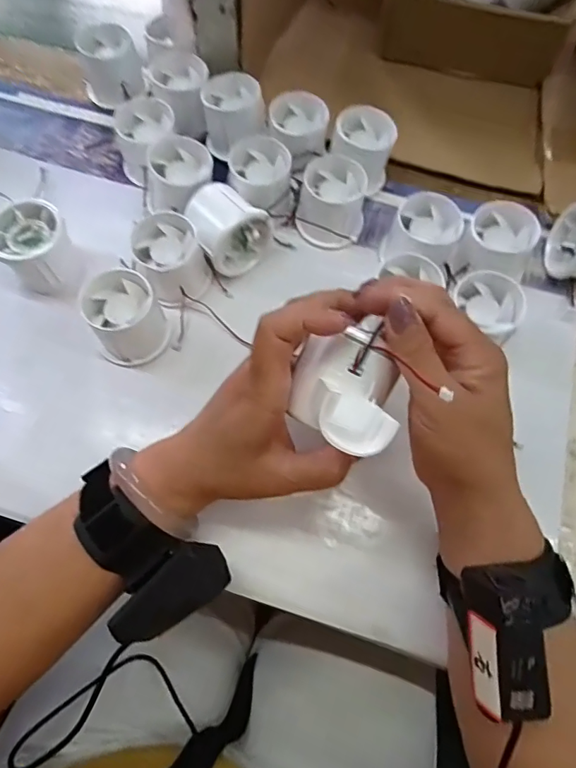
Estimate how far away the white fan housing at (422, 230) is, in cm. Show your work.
Endpoints: (386, 234), (463, 234)
Real size ~ 6.3 cm
Apparent size = 463 - 386 = 77 px
Focal length ~ 470 px
Distance from the camera = focal length * real size / apparent size = 470 * 6.3 / 77 = 38.5 cm
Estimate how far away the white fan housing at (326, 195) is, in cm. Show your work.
Endpoints: (331, 153), (331, 250)
Real size ~ 8.1 cm
Apparent size = 250 - 153 = 97 px
Distance from the camera = focal length * real size / apparent size = 470 * 8.1 / 97 = 39.2 cm
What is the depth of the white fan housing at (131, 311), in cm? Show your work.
Endpoints: (100, 273), (151, 361)
Real size ~ 7.7 cm
Apparent size = sqrt((151 - 100)**2 + (361 - 273)**2) = 102 px
Distance from the camera = focal length * real size / apparent size = 470 * 7.7 / 102 = 35.5 cm
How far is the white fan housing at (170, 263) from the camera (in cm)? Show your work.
Endpoints: (171, 211), (172, 304)
Real size ~ 7.3 cm
Apparent size = sqrt((172 - 171)**2 + (304 - 211)**2) = 93 px
Distance from the camera = focal length * real size / apparent size = 470 * 7.3 / 93 = 36.9 cm
